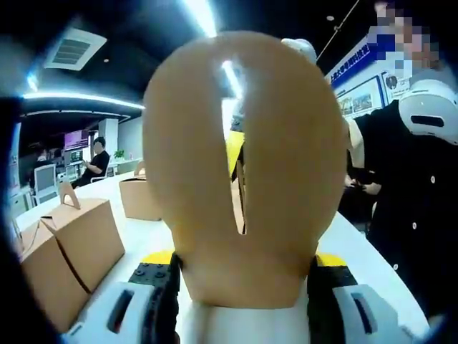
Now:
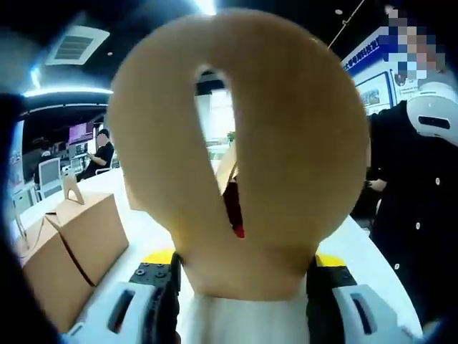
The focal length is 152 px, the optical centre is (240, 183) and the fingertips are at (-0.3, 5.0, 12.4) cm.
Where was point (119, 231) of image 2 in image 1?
[115, 238]
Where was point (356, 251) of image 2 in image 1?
[357, 254]
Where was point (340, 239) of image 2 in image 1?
[341, 240]
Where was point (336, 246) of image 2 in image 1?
[337, 248]
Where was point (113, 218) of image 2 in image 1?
[109, 225]
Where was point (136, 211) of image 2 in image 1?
[131, 219]
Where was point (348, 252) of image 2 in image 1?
[349, 254]
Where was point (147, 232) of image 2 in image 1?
[143, 240]
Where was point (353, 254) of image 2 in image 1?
[354, 256]
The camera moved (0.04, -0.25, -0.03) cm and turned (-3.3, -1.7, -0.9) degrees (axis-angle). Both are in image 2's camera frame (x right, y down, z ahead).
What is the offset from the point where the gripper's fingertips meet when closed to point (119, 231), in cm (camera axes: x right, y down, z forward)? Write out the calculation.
In image 1: (115, 238)
Lens distortion: too large to triangulate
Depth ≈ 15.2 cm
Right of the camera ≈ -16.7 cm
Down from the camera ≈ 6.7 cm
From the fingertips = (right, down, depth) - fingertips = (-16.7, 6.7, 15.2) - (-0.3, 5.0, 12.4) = (-16.4, 1.7, 2.8) cm
Would closing now pinch that exact spot? no
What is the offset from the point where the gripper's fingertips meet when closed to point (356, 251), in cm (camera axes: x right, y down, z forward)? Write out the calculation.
In image 1: (357, 254)
Lens distortion: too large to triangulate
Depth ≈ 15.6 cm
Right of the camera ≈ 17.0 cm
Down from the camera ≈ 10.0 cm
From the fingertips = (right, down, depth) - fingertips = (17.0, 10.0, 15.6) - (-0.3, 5.0, 12.4) = (17.3, 5.0, 3.2) cm
Would closing now pinch that exact spot? no
